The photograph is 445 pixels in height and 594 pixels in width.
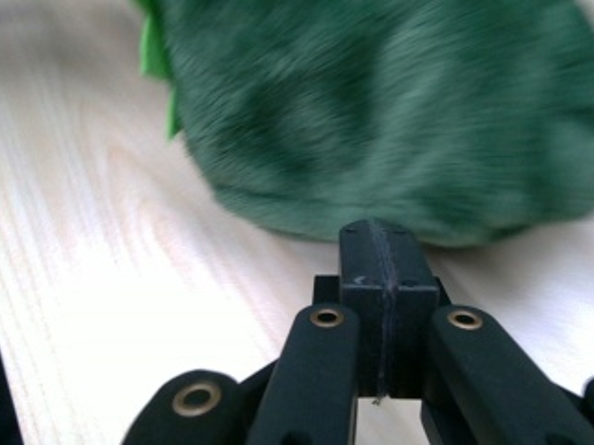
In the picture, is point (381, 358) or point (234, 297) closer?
point (381, 358)

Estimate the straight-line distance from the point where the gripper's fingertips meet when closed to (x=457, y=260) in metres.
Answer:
0.04

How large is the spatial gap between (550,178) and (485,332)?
55 millimetres

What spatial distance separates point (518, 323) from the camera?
0.12 m

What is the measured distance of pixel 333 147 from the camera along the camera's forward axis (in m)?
0.12

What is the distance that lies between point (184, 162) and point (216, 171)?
76mm

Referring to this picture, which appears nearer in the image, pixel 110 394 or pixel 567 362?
pixel 567 362

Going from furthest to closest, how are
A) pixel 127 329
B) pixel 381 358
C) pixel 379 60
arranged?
pixel 127 329 > pixel 379 60 > pixel 381 358

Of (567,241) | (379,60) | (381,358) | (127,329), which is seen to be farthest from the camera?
(127,329)

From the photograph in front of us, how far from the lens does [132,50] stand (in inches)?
9.17

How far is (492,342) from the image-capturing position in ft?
0.20

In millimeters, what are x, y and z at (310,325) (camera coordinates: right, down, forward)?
(3, 17, 68)

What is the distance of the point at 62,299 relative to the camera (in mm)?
163

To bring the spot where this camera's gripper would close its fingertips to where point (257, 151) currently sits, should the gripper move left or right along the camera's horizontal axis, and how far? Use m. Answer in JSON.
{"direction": "left", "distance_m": 0.031}

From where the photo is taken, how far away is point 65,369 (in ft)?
0.49

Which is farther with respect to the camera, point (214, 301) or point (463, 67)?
point (214, 301)

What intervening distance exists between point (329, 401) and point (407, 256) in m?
0.04

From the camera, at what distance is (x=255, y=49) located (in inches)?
4.51

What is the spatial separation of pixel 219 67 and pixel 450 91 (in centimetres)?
6.6

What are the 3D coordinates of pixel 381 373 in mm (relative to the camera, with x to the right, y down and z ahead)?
(16, 29, 76)

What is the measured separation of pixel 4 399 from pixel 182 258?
0.495 feet

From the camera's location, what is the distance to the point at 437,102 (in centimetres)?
10.0

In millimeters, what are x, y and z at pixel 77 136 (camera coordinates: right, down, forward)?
(-108, -43, 208)

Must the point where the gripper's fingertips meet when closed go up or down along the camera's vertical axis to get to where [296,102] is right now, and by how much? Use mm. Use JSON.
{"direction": "up", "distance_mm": 41}

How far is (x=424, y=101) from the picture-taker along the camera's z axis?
10.1 cm

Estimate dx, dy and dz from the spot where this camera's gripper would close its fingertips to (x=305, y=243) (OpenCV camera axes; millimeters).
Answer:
(-15, 1, 40)
